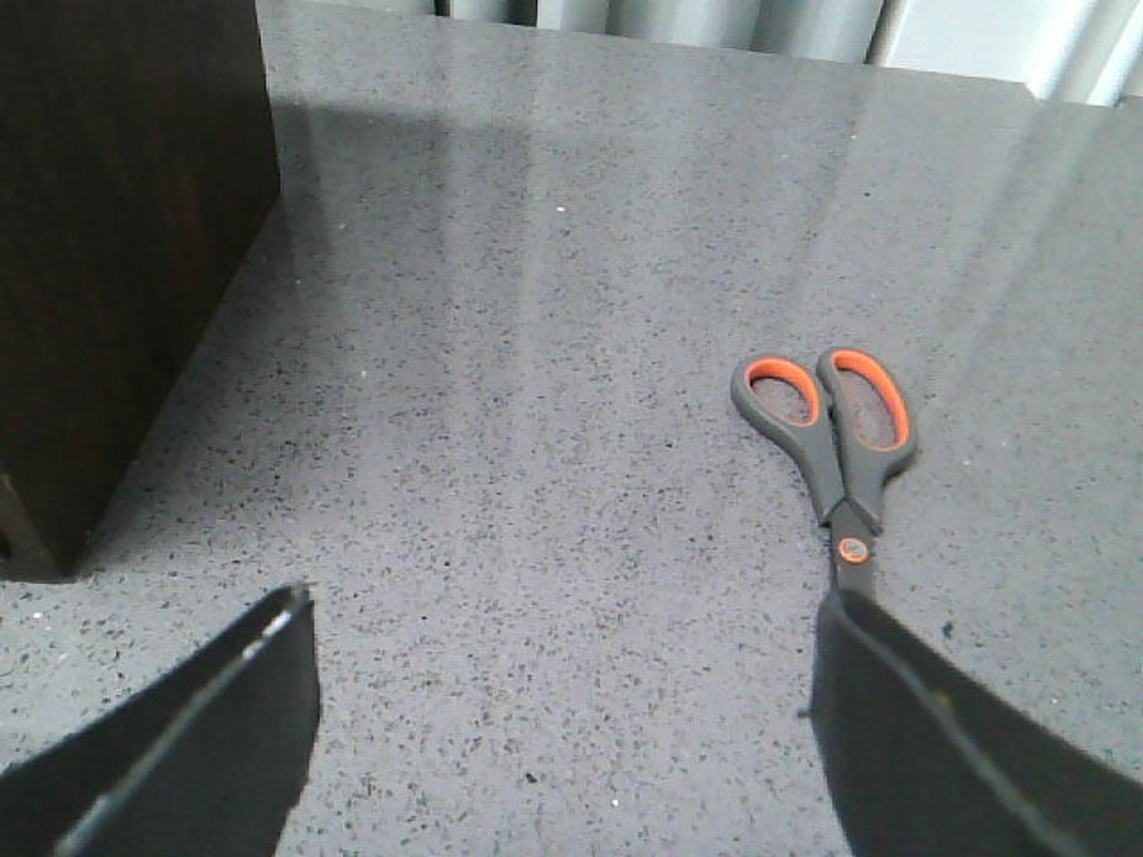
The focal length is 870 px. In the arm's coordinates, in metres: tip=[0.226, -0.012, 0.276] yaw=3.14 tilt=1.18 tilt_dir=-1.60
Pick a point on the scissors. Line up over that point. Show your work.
Scissors: pixel (847, 468)
Spot straight below the gripper: below the picture
Offset right in the picture ≈ 0.120 m
Offset up in the picture ≈ 0.178 m
Picture right, in the arm's axes = (cos(yaw), sin(yaw)) = (cos(3.14), sin(3.14)) = (-1.000, 0.002)
Picture up, in the arm's axes = (-sin(yaw), cos(yaw)) = (-0.002, -1.000)
Move = offset right × picture right + offset up × picture up = 0.120 × (-1.000, 0.002) + 0.178 × (-0.002, -1.000) = (-0.120, -0.178) m
Target = tip + move = (0.226, -0.012) + (-0.120, -0.178) = (0.106, -0.190) m
Length of the move = √((-0.120)² + (-0.178)²) = 0.215 m
Lined up already (within 0.02 m)? 0.215 ≥ 0.02, so no
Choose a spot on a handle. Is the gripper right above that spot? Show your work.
Handle: pixel (808, 438)
Spot straight below the gripper: below the picture
Offset right in the picture ≈ 0.107 m
Offset up in the picture ≈ 0.193 m
Picture right, in the arm's axes = (cos(yaw), sin(yaw)) = (cos(3.14), sin(3.14)) = (-1.000, 0.002)
Picture up, in the arm's axes = (-sin(yaw), cos(yaw)) = (-0.002, -1.000)
Move = offset right × picture right + offset up × picture up = 0.107 × (-1.000, 0.002) + 0.193 × (-0.002, -1.000) = (-0.107, -0.193) m
Target = tip + move = (0.226, -0.012) + (-0.107, -0.193) = (0.119, -0.205) m
Length of the move = √((-0.107)² + (-0.193)²) = 0.221 m
Lined up (within 0.02 m)? 0.221 ≥ 0.02, so no
